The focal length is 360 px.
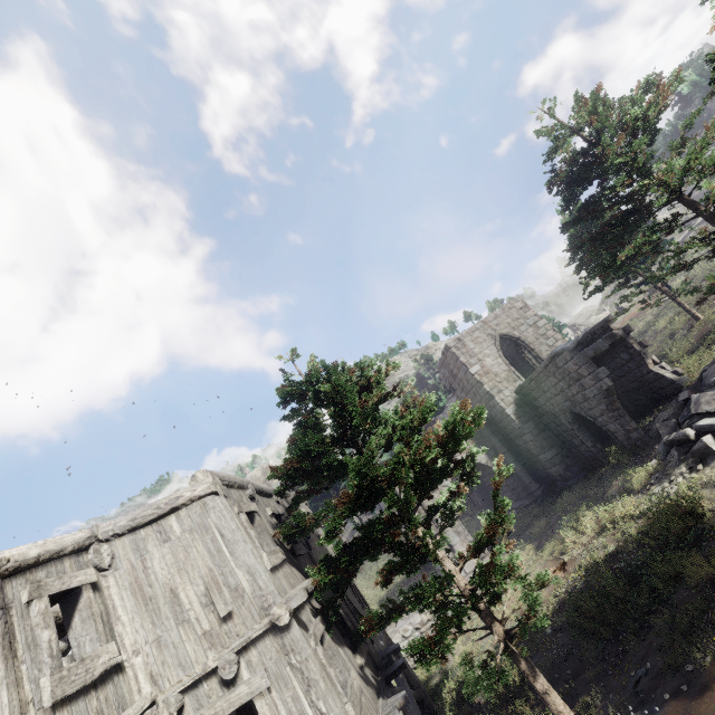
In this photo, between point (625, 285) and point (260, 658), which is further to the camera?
point (625, 285)

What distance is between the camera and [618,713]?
639 cm

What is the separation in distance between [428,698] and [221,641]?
10.9 metres

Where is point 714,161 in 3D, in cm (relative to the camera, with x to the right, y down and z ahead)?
(1085, -596, 1087)

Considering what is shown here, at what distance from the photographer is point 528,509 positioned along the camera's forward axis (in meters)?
18.8

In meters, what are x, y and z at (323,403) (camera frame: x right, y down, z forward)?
(-0.88, 1.20, 9.27)

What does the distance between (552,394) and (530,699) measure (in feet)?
38.9

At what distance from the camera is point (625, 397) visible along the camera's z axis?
17.8m

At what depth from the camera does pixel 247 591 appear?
20.2ft

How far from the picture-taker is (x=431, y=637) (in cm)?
636

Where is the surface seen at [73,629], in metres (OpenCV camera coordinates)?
(-4.39, 4.20, 5.52)

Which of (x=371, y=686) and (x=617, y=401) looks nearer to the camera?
(x=371, y=686)

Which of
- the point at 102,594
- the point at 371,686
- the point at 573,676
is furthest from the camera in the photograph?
the point at 573,676

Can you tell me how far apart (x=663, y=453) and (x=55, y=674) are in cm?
1641

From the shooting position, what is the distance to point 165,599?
244 inches

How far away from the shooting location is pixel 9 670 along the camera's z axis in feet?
13.6

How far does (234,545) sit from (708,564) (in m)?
9.28

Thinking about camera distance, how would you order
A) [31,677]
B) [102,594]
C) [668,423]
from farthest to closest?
1. [668,423]
2. [102,594]
3. [31,677]

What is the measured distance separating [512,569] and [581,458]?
13.4 metres

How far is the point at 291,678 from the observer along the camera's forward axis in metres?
5.61

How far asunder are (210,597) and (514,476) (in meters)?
18.8

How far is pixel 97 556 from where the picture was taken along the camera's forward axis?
6441 millimetres

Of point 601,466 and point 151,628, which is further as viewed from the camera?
point 601,466
